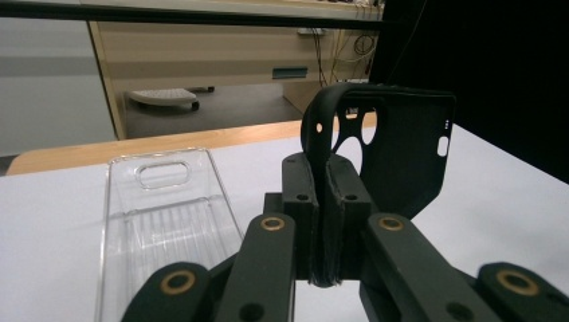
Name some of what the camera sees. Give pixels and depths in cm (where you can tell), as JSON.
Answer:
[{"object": "case", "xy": [395, 149]}, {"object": "tray", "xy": [165, 216], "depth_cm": 33.2}]

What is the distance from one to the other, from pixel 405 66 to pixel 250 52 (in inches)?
30.14

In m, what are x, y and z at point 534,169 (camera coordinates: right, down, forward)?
(0.440, 0.016, 0.509)

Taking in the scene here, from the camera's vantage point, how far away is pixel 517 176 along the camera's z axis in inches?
19.13

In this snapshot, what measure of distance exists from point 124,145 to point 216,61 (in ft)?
3.419

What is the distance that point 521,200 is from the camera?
43.1cm

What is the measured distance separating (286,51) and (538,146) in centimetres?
114.9

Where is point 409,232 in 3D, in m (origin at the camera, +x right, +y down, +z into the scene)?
(0.030, 0.017, 0.069)

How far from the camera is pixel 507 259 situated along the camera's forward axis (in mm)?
336

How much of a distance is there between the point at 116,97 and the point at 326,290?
53.86 inches

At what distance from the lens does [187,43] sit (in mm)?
1300

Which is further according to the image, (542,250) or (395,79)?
(395,79)

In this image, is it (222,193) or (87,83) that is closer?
(222,193)

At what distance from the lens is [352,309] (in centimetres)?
26.6

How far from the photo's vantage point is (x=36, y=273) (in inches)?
10.27

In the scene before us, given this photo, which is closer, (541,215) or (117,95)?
(541,215)

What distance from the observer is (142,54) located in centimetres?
125.6

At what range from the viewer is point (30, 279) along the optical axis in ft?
0.840
